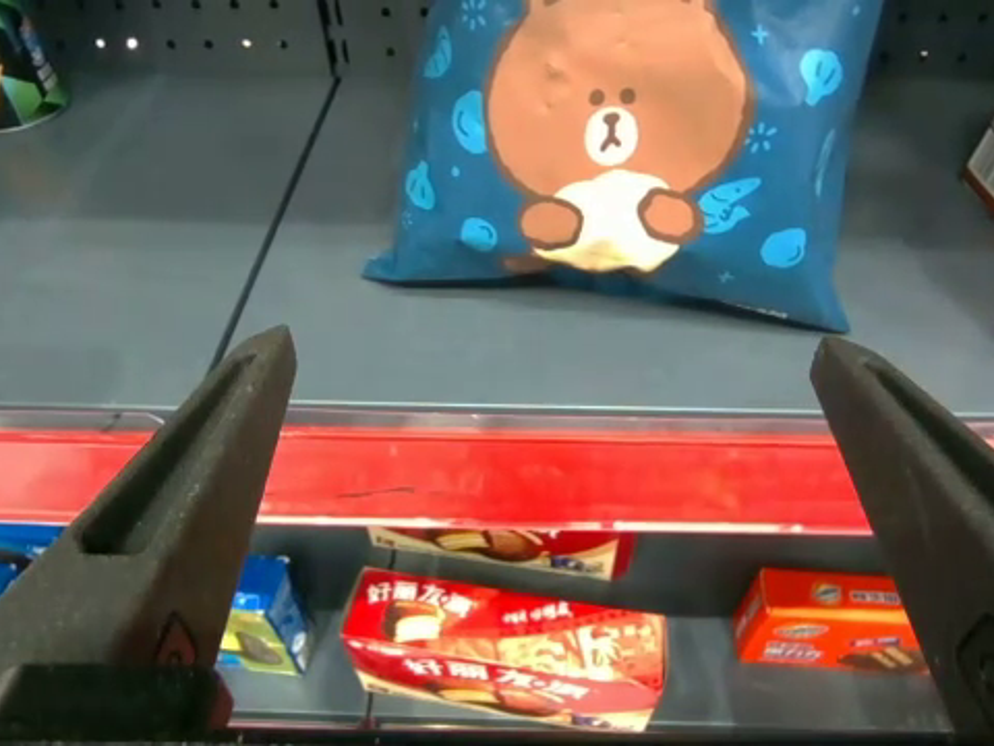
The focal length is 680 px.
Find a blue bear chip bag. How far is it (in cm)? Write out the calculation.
Location: (618, 125)
Edges: (415, 117), (845, 164)
Size in pixels = √((845 − 415)² + (164 − 117)²) = 433 px
Real size ≈ 16.0 cm
Depth = focal length × real size / size in pixels = 680 × 16.0 / 433 = 25.1 cm
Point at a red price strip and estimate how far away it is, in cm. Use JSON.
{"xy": [535, 477], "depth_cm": 27.3}
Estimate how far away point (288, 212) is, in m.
0.356
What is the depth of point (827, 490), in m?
0.272
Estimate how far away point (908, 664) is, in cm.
62.0
